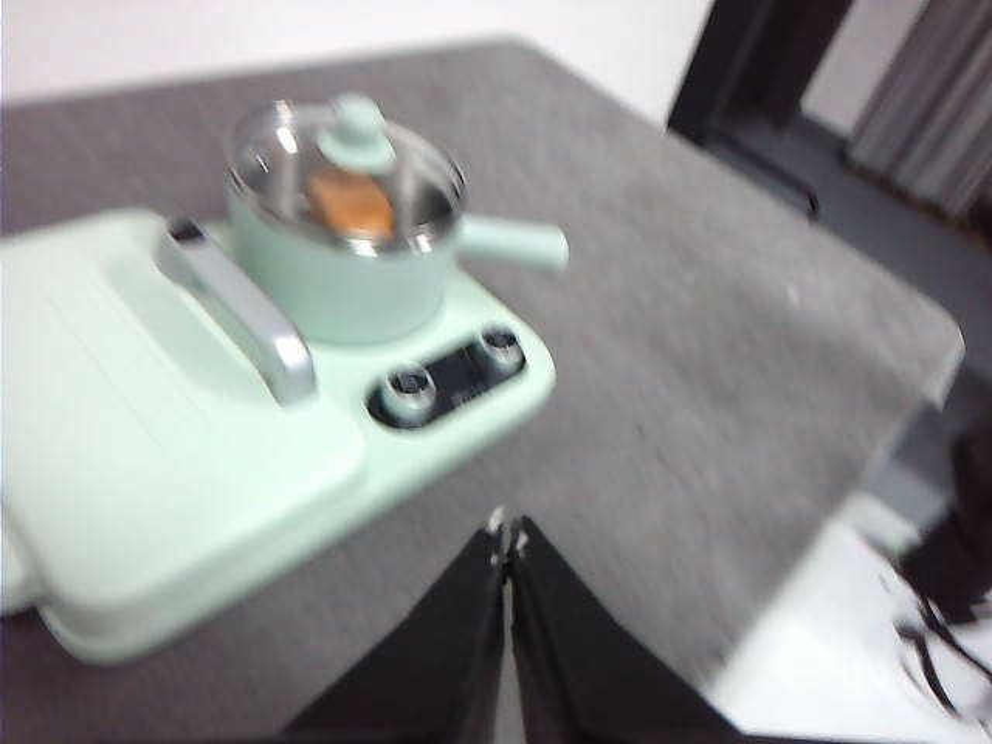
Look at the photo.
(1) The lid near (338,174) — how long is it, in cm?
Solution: 15.9 centimeters
